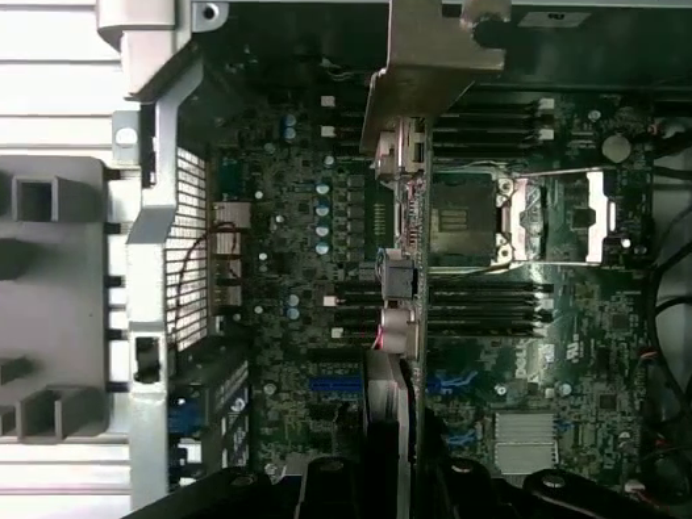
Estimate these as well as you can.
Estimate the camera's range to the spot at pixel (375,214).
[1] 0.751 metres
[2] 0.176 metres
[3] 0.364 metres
[3]
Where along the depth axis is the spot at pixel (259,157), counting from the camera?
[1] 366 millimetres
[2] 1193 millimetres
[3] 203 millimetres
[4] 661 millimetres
[1]
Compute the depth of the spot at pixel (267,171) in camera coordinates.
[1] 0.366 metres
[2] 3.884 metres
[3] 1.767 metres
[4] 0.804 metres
[1]
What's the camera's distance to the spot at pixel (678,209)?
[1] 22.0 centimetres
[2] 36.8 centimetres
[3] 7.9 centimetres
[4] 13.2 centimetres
[2]
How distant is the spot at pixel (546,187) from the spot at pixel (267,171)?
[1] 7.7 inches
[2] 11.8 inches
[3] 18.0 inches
[1]
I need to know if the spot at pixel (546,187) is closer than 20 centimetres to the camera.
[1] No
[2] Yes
[1]
